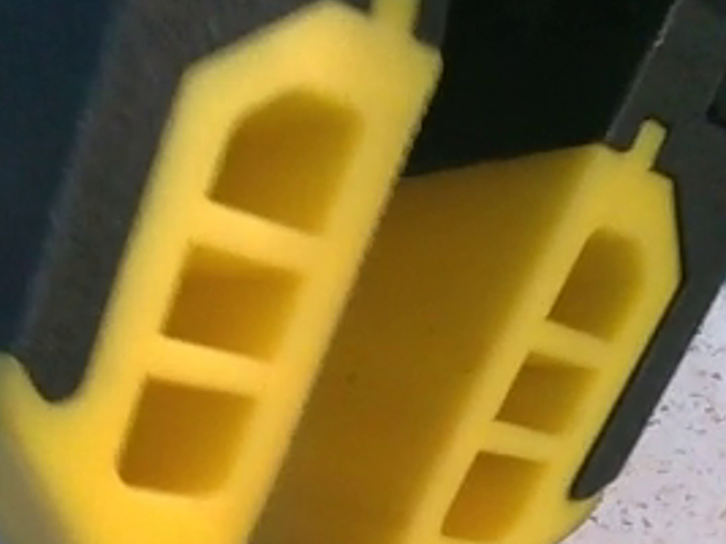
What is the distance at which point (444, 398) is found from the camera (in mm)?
102

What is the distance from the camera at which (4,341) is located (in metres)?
0.073

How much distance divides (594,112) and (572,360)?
2.3cm

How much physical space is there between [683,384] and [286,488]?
233 millimetres

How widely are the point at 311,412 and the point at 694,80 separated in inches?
1.99

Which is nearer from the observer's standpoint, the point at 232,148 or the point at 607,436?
the point at 232,148

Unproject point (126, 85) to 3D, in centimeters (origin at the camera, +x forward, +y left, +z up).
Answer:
(7.0, 1.6, 1.2)

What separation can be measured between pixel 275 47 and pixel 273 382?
2.6 centimetres

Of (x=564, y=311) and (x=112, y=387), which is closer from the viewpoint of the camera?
(x=112, y=387)

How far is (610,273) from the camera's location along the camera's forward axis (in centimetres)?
10.7

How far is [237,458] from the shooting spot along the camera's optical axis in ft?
0.281

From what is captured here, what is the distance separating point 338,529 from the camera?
10.8 cm

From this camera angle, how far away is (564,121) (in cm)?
10.1

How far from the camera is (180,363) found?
79 mm

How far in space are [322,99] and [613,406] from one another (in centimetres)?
5.0

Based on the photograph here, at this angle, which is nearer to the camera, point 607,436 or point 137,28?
point 137,28

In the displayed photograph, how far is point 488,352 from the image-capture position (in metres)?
0.099

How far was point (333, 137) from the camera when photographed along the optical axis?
0.272ft

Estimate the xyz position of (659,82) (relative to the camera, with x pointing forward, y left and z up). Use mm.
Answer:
(98, -26, 16)

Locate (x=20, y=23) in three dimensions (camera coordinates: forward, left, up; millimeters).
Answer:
(81, 26, 19)

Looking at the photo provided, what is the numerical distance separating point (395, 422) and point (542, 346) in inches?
0.64
